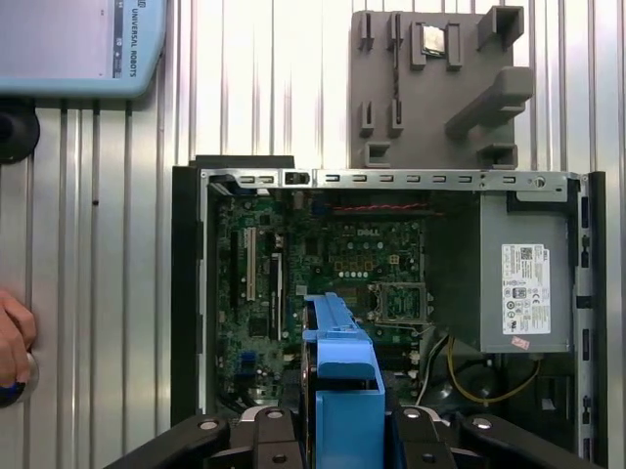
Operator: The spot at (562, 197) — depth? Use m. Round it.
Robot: 0.32
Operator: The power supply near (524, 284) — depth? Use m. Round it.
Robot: 0.33
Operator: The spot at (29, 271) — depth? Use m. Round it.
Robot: 0.48
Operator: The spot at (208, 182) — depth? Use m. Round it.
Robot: 0.32
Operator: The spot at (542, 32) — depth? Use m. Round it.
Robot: 0.50
